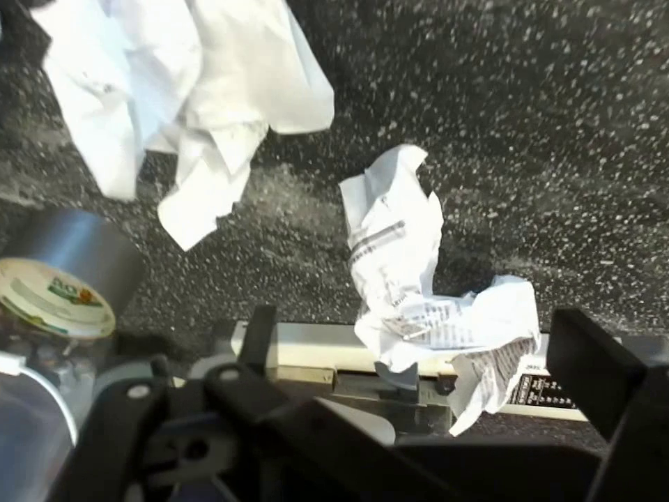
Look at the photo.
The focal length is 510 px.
Along the camera's viewing axis, the surface at (563, 224) is 27.6 centimetres out.
Between the surface at (402, 127) and the surface at (553, 36), the one closer to the camera is the surface at (553, 36).
Compared with the surface at (623, 46), the surface at (641, 180) is farther from the lens by 4.2 centimetres.
The camera depth at the surface at (360, 190) is 26.1 centimetres.
The surface at (457, 214) lies at roughly 28.2 centimetres from the camera.
In the real scene, the surface at (563, 224) and the surface at (553, 36) are separated by 10.4 centimetres, point to point.
